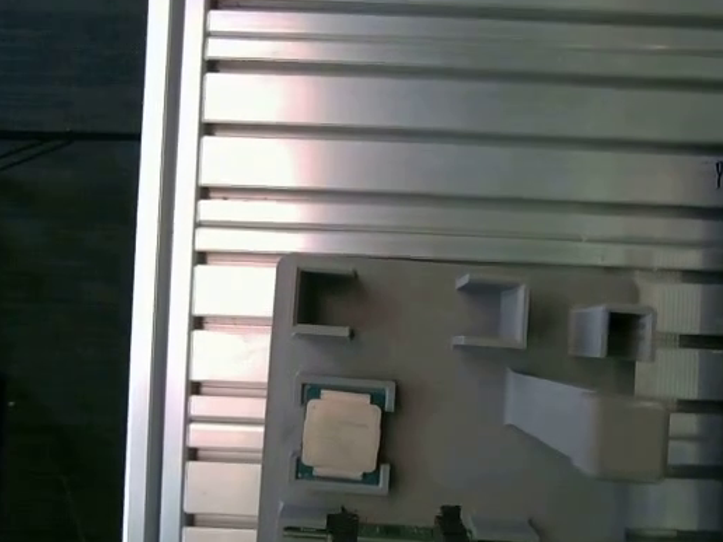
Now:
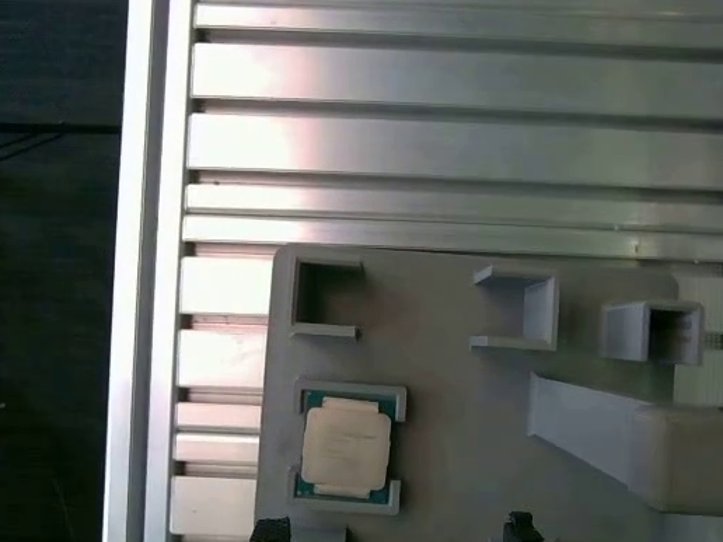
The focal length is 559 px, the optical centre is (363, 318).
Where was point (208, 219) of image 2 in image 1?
[218, 231]
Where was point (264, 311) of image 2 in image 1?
[268, 313]
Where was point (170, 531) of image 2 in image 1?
[184, 511]
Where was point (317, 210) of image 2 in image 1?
[317, 223]
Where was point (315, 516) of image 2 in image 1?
[314, 495]
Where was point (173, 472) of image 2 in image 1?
[186, 458]
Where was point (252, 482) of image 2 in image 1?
[257, 466]
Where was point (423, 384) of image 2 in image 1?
[410, 378]
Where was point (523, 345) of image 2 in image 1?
[496, 344]
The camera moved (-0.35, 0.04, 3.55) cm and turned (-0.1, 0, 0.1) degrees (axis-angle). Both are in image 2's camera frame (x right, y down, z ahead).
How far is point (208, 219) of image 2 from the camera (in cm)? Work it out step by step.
In image 1: (218, 231)
Lens distortion: small
With the camera's turn undone = (218, 231) rotated by (0.1, 0, -0.1) degrees = (218, 230)
Shift in y = 230 - 219 = 11 px
Pixels from centre = 230 - 318 = -88 px
Depth = (focal length * move down - pixels from centre * move ahead) / shift = (559 * 0.04 - (-88) * 3.55) / 11 = (22.36 - (-312.4)) / 11 = 334.76 / 11 = 30.4 cm
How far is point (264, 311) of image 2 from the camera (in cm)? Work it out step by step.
In image 1: (268, 313)
Lens distortion: small
With the camera's turn undone = (268, 313) rotated by (0.1, 0, -0.1) degrees = (268, 312)
Shift in x = 268 - 264 = 4 px, too small to triangulate
Depth by eye ≈ 30.4 cm
